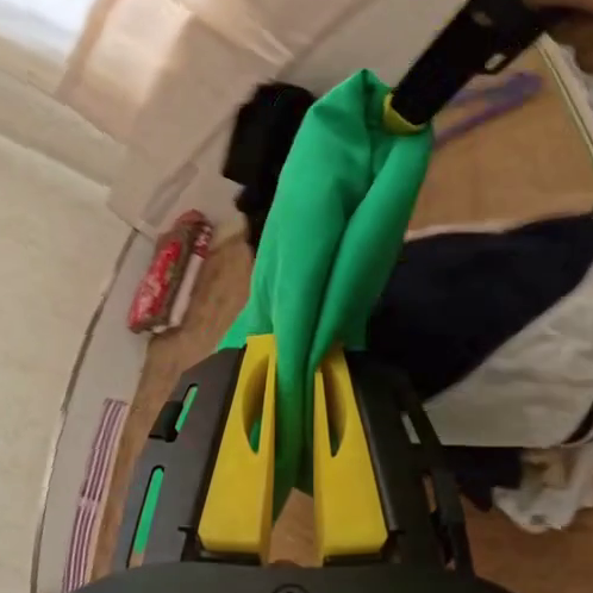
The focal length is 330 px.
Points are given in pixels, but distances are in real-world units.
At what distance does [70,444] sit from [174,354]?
0.847 m

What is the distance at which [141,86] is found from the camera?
3.391 feet

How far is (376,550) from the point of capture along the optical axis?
0.177 ft

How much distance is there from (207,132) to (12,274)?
1.259 meters

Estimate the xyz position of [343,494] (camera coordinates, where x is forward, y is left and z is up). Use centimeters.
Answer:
(6.5, -1.0, -4.4)

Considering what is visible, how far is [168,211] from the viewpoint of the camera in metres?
1.635

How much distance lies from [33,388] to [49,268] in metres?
0.638

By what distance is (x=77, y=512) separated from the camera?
4.331 feet

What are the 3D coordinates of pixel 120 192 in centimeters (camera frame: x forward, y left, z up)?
(161.4, 92.8, 57.5)

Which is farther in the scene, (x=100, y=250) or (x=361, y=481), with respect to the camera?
(x=100, y=250)

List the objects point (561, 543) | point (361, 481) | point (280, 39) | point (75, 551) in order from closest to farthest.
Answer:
point (361, 481), point (561, 543), point (280, 39), point (75, 551)

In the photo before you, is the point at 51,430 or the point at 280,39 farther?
the point at 51,430

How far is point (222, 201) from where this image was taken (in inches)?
58.04

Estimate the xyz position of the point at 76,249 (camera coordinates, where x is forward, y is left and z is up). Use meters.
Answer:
(1.625, 1.211, 0.291)

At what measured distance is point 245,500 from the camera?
0.063 meters

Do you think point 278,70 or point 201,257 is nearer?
point 278,70

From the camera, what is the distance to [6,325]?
1.330 m

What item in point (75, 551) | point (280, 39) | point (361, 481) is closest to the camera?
point (361, 481)

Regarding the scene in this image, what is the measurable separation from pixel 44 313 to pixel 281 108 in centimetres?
152.0

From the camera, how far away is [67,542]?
1.232 metres

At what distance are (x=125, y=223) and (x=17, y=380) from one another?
41.86 inches

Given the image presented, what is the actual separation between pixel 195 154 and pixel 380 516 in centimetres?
143.5

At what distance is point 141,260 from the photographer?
1826 millimetres
